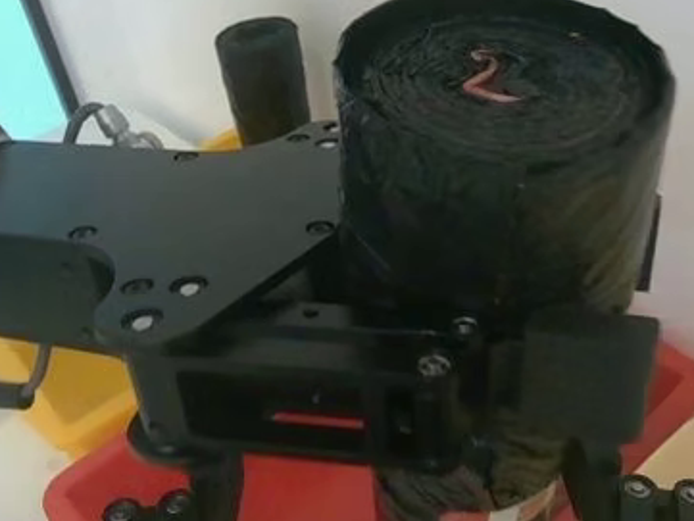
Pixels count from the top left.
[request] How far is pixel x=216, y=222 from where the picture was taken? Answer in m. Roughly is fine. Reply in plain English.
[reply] Its depth is about 0.14 m.
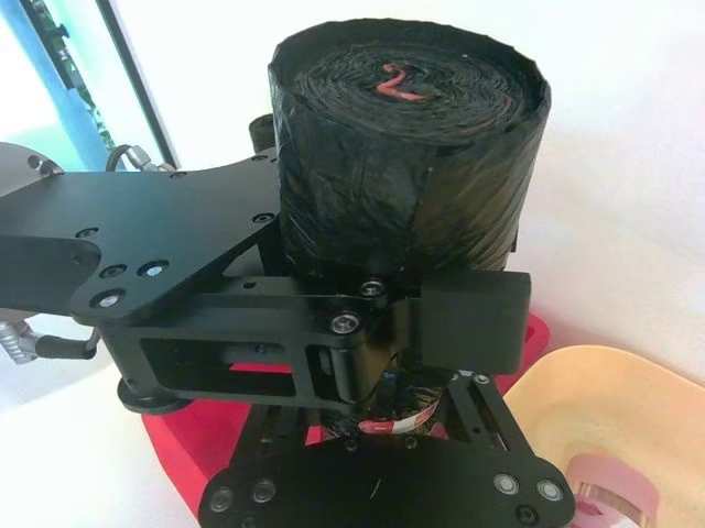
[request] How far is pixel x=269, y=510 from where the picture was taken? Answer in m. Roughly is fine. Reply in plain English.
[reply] Its depth is about 0.10 m.
